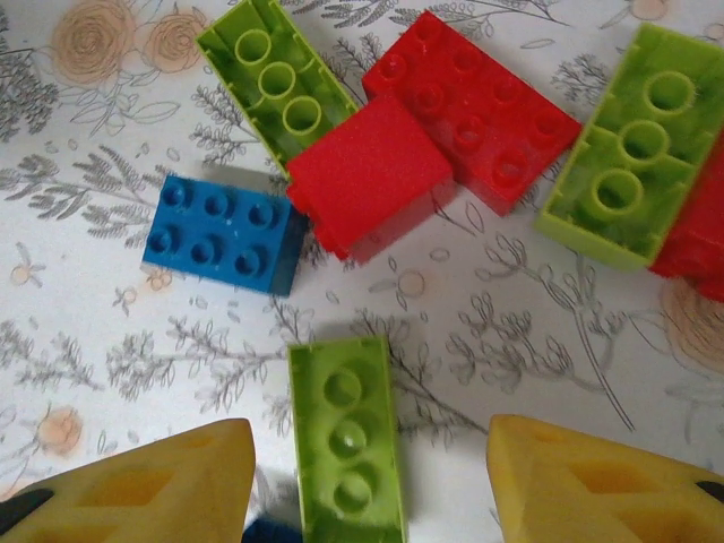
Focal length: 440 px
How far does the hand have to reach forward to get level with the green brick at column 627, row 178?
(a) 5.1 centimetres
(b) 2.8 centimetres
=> a
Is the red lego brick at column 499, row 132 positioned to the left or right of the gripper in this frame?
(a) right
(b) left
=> a
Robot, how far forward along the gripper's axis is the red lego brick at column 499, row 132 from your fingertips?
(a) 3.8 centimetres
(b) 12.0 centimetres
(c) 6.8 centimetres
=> c
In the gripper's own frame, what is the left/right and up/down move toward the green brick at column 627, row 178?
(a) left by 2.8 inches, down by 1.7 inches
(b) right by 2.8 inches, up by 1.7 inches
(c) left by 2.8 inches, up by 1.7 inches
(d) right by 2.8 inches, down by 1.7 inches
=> b
